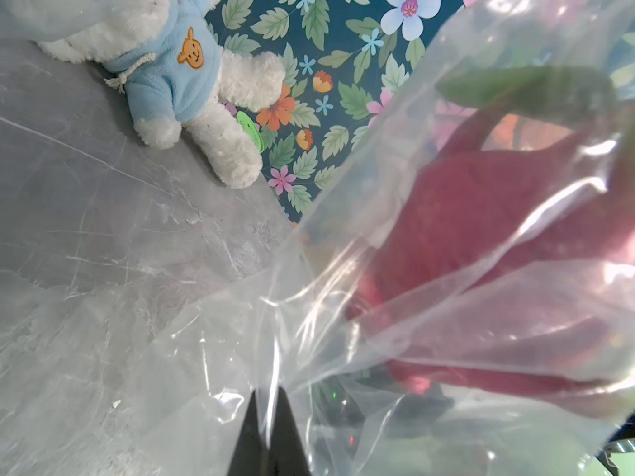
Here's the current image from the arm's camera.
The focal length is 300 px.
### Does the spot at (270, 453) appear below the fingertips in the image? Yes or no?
Yes

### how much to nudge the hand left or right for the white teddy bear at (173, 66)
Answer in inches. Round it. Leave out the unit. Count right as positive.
-4

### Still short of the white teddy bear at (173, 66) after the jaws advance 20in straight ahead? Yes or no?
No

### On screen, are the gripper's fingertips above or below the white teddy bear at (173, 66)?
Below

